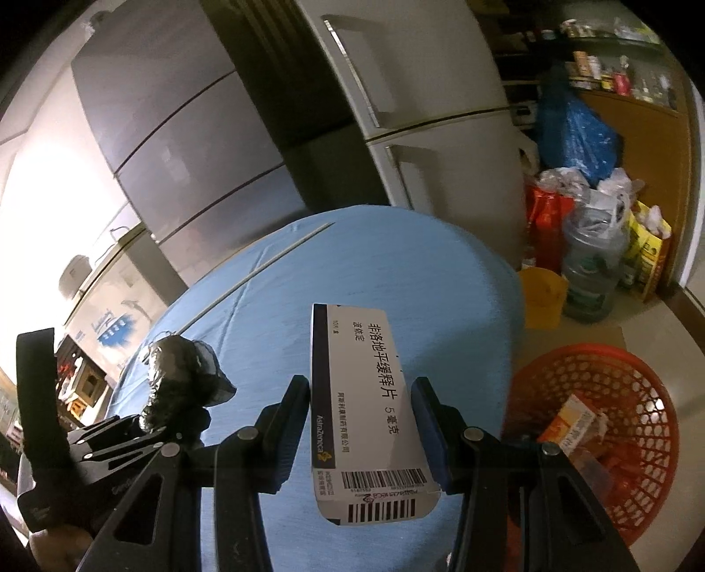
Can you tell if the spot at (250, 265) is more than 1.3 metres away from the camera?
no

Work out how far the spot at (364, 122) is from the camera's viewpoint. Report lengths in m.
0.651 metres

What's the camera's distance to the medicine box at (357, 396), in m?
0.109 metres

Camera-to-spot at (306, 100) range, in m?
1.072 metres

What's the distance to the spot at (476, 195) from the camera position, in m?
0.793 metres

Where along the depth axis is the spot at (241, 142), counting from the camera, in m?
0.616 metres

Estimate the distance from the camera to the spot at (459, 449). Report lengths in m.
0.070 metres

